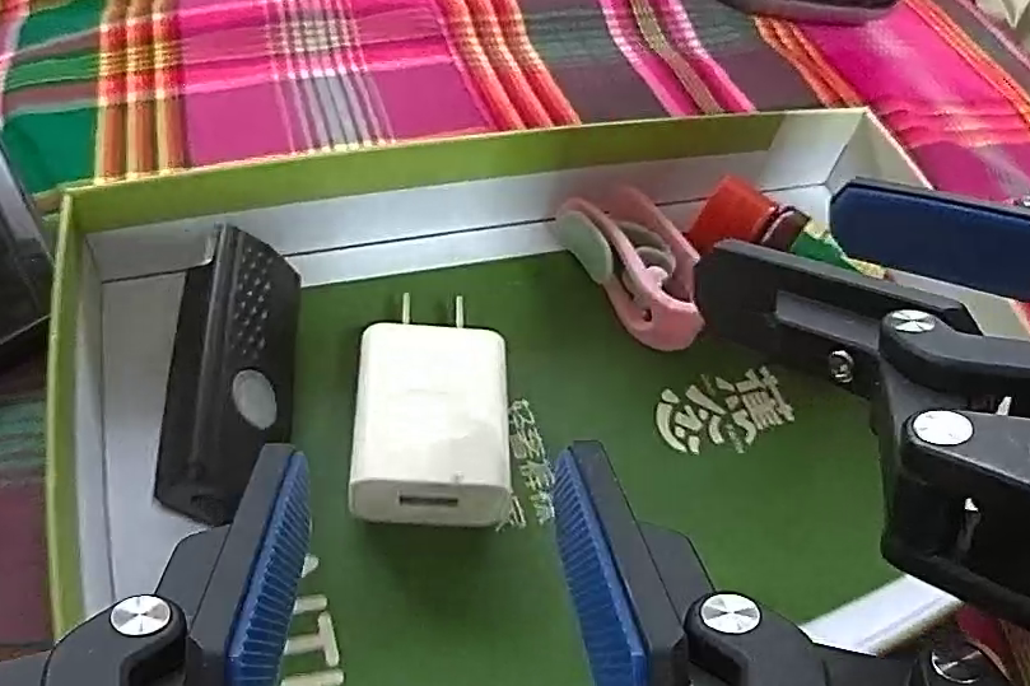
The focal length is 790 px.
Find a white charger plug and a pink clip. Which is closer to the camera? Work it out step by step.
White charger plug: pixel (429, 416), depth: about 15.7 cm
Pink clip: pixel (639, 265), depth: about 19.0 cm
Compare the depths: 15.7 < 19.0
Answer: white charger plug
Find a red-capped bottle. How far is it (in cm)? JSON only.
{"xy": [746, 211], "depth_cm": 19.5}
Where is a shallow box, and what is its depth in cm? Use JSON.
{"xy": [429, 162], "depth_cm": 19.3}
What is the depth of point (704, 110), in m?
0.27
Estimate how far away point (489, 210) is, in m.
0.21
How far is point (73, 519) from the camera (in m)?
0.13
